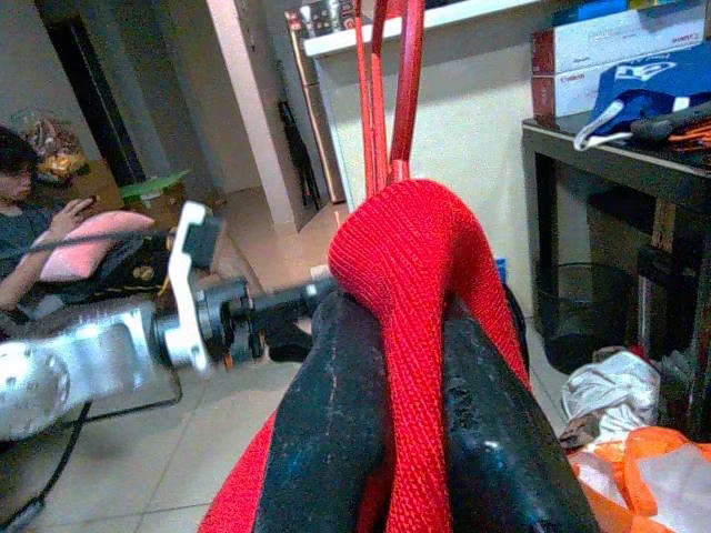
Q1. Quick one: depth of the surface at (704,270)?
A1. Its depth is about 68.3 cm.

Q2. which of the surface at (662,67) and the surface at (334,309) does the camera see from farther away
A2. The surface at (662,67) sits farther back.

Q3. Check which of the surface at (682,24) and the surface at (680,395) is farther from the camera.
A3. The surface at (682,24), by depth.

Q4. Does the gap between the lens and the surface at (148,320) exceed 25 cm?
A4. Yes

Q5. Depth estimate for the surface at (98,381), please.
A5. Approximately 29.8 cm.

